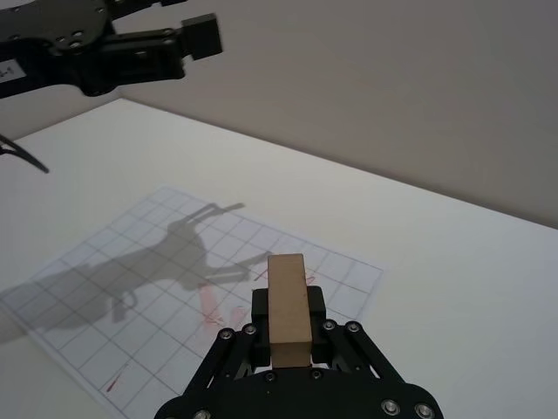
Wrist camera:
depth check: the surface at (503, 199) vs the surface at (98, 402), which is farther the surface at (503, 199)
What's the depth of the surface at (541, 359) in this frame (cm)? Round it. 23 cm
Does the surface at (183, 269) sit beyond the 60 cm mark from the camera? no
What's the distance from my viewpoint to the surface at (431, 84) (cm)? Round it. 31 cm
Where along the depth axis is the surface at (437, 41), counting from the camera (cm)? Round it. 29 cm
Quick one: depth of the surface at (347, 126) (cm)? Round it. 40 cm
